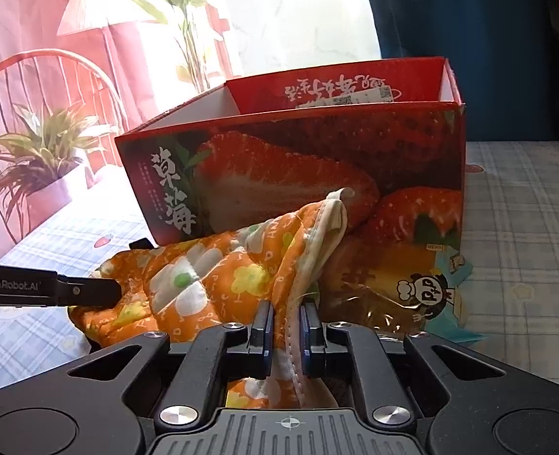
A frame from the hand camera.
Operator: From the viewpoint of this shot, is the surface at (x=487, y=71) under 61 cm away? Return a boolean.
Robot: true
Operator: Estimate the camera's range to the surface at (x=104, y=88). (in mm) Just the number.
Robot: 659
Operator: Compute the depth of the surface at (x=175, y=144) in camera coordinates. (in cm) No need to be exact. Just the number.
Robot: 29
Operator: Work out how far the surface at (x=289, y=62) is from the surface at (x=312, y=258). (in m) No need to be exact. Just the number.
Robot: 2.05
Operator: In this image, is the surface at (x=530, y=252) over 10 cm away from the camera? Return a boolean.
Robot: true
